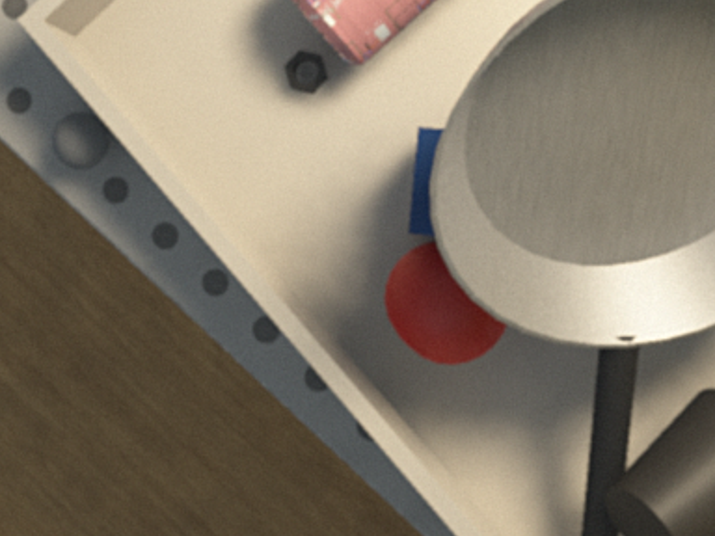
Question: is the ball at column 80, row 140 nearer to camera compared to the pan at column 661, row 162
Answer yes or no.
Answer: No.

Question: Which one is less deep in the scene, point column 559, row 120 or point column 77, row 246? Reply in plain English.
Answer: Point column 559, row 120 is closest.

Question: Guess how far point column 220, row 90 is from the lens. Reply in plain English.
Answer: 88.2 centimetres, roughly.

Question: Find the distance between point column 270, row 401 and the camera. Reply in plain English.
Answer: That's 162.4 centimetres.

